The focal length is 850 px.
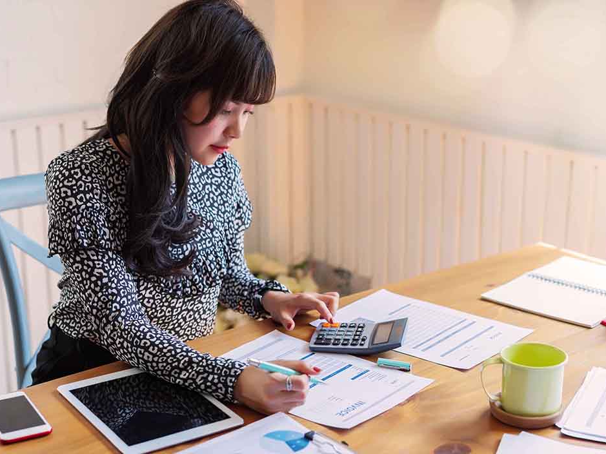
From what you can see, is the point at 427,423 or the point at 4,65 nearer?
the point at 427,423

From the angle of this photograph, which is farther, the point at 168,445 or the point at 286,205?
the point at 286,205

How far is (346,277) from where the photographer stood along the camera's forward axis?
302 centimetres

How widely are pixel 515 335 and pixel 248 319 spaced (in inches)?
59.9

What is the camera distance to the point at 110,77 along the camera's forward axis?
2.60m

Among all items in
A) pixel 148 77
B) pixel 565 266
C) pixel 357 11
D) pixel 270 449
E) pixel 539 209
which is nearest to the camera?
pixel 270 449

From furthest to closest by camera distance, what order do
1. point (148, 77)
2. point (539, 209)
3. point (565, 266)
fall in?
point (539, 209) → point (565, 266) → point (148, 77)

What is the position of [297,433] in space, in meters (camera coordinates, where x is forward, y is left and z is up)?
(1.08, 0.01, -0.26)

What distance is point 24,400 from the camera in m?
1.19

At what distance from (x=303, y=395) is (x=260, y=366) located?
0.08 meters

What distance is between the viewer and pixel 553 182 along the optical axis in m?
2.33

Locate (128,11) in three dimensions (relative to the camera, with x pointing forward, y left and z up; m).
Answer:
(2.60, 0.53, 0.66)

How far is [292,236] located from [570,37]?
1.29 meters

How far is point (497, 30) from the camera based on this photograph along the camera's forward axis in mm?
2413

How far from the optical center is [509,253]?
72.1 inches

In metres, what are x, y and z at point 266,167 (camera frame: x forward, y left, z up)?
(3.01, 0.13, 0.21)

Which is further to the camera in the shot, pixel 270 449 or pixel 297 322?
pixel 297 322

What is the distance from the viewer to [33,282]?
2550 mm

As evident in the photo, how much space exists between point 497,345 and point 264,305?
429 millimetres

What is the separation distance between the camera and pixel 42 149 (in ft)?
8.05

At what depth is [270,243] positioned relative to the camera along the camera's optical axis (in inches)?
122

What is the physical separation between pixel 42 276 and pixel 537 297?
62.2 inches

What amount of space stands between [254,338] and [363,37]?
1651 millimetres
